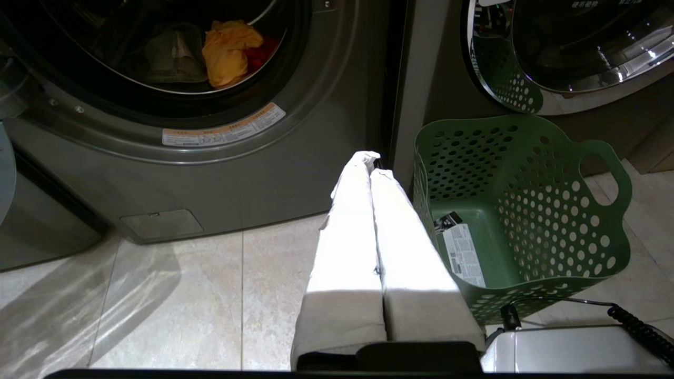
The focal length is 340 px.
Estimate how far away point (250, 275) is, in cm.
85.6
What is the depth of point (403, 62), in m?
0.62
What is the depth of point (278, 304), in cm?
81.1
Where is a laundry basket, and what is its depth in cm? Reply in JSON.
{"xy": [497, 172], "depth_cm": 83.6}
